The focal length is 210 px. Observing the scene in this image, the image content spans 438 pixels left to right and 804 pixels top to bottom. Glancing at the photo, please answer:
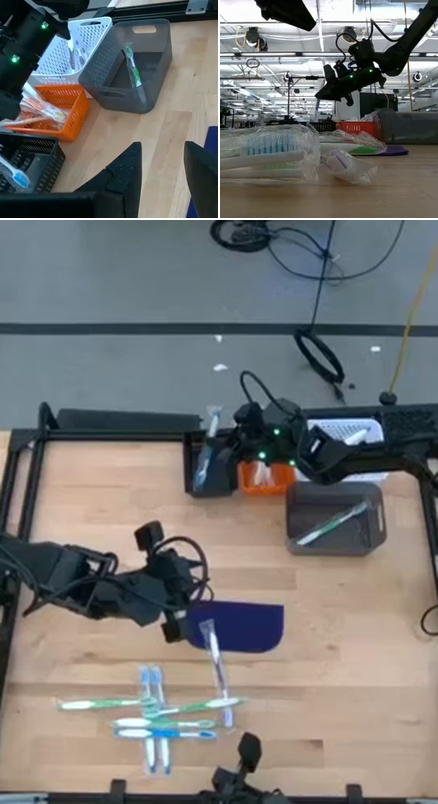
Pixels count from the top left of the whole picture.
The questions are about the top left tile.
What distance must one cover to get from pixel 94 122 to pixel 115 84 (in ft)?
0.334

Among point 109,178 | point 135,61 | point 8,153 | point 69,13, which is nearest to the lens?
point 109,178

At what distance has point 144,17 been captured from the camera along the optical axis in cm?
57.7

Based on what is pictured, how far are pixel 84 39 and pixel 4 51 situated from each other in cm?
32.8

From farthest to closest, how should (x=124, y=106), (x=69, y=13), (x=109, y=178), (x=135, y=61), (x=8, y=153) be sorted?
(x=135, y=61)
(x=8, y=153)
(x=124, y=106)
(x=69, y=13)
(x=109, y=178)

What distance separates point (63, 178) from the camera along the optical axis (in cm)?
38.2

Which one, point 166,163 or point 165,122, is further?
point 165,122

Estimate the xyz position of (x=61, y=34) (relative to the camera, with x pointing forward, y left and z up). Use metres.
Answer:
(0.325, 0.068, 0.110)

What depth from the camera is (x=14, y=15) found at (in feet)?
0.918

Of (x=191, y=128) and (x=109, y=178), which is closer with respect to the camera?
(x=109, y=178)

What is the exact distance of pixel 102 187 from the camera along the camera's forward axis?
0.062 metres

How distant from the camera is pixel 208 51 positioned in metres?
0.424

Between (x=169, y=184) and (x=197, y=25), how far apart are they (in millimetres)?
393

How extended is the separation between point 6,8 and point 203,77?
0.332m

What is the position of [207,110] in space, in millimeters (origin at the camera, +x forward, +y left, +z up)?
(342, -171, -3)

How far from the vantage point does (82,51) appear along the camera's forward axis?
56.4 cm

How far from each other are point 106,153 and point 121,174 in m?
0.311

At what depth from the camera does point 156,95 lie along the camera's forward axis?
0.390 m

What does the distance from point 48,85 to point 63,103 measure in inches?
2.00

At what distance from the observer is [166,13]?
0.546m

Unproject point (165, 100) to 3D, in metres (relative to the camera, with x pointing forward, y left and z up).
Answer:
(0.392, -0.109, 0.016)

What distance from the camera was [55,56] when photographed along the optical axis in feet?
1.756

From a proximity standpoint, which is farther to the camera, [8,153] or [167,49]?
[8,153]
